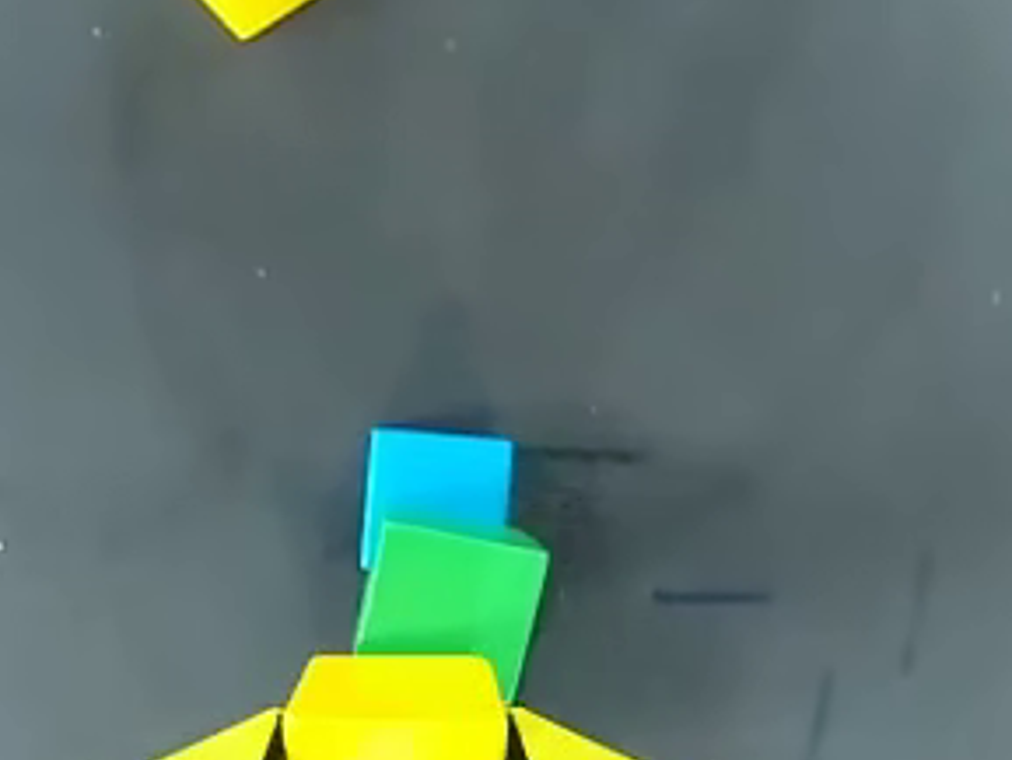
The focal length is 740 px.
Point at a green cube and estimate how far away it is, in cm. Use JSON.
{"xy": [449, 590], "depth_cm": 12.6}
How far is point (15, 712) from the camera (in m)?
0.183
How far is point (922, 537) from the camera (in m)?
0.189
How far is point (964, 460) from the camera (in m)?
0.188
